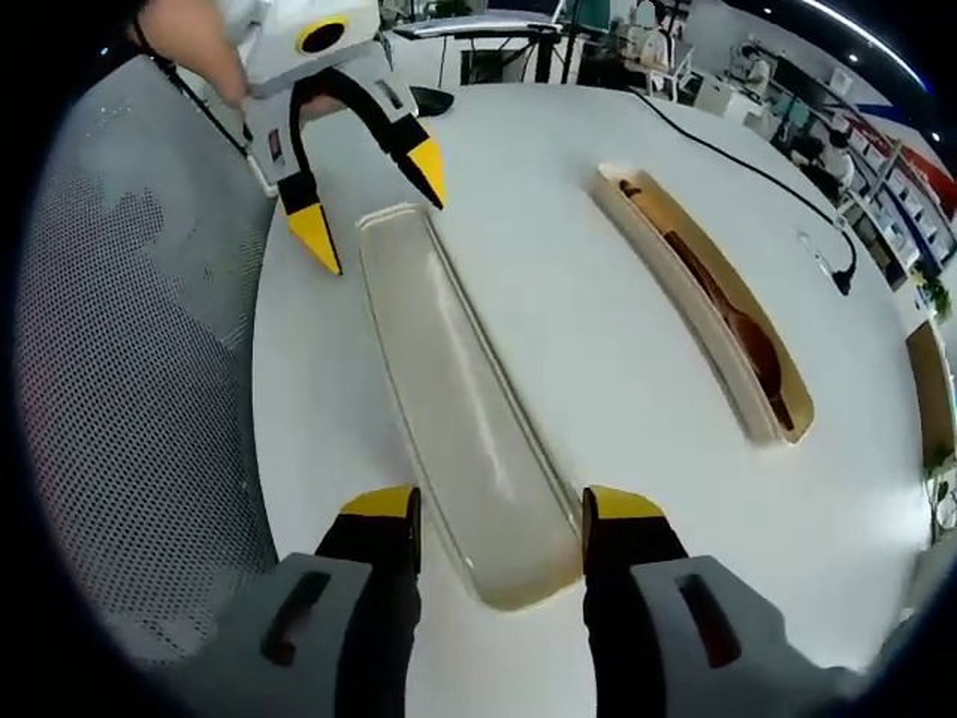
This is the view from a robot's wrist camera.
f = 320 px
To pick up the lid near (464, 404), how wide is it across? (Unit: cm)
A grasp on the lid near (464, 404) requires a jaw opening of about 5.2 cm.
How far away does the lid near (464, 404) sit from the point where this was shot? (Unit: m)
The distance from the camera to the lid near (464, 404) is 0.145 m.
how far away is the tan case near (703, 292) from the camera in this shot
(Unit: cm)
The z-distance from the camera to the tan case near (703, 292) is 15.3 cm.
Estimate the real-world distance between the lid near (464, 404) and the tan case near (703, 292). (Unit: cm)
The 3D distance between the lid near (464, 404) and the tan case near (703, 292) comes to 14.9 cm.
